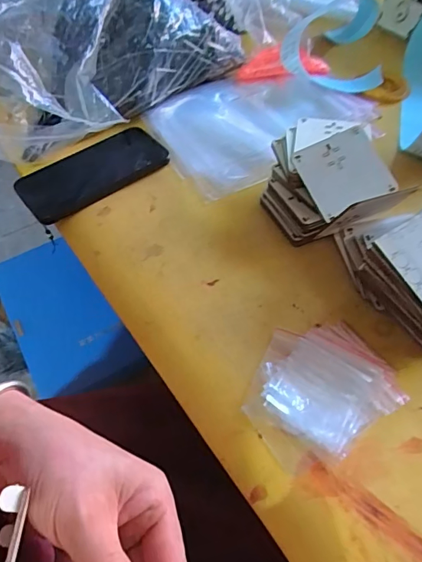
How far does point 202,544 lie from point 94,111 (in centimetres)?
47.4

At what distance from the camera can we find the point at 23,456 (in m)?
0.247

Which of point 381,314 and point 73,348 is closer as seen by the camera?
point 381,314

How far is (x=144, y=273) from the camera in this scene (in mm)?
420

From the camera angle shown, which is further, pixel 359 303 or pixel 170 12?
pixel 170 12

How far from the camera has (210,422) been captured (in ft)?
1.103

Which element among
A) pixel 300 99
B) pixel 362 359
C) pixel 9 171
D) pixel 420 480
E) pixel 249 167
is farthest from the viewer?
pixel 9 171

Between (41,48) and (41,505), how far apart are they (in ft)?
1.392

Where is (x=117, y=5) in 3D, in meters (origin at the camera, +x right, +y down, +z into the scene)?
(-0.106, -0.314, 0.511)

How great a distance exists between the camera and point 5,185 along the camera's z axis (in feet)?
5.387

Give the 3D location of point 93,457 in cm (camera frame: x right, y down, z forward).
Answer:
(-6.7, 10.1, 25.5)

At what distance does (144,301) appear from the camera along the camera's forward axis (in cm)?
40.5

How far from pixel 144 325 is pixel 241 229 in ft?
0.456

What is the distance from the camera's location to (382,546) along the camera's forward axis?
0.281 meters

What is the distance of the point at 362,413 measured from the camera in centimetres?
32.9

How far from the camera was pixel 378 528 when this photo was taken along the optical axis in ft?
0.942

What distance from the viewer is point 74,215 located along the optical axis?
0.467 m

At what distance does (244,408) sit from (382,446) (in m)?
0.100

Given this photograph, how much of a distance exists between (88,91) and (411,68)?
0.436 metres

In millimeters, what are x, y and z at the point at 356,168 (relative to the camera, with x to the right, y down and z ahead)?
(131, -101, 409)

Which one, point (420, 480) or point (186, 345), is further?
point (186, 345)

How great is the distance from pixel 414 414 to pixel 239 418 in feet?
0.421

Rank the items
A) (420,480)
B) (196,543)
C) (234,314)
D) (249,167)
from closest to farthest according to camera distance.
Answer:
(420,480), (234,314), (196,543), (249,167)
